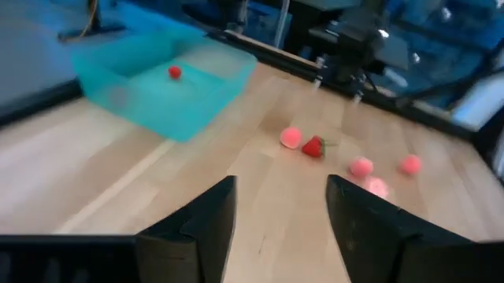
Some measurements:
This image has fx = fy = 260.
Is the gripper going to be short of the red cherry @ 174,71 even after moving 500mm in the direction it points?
No.
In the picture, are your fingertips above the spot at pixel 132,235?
Yes.
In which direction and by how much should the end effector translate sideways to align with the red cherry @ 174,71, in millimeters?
Roughly 157mm left for the red cherry @ 174,71.
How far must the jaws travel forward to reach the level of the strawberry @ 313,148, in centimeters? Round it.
27cm along the approach axis.
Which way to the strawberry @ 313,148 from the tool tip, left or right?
From what I can see, right.
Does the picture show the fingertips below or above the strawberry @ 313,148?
The fingertips appear below the strawberry @ 313,148 in the picture.
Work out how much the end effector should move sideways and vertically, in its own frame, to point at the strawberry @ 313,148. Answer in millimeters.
It's 81mm right and 84mm down.
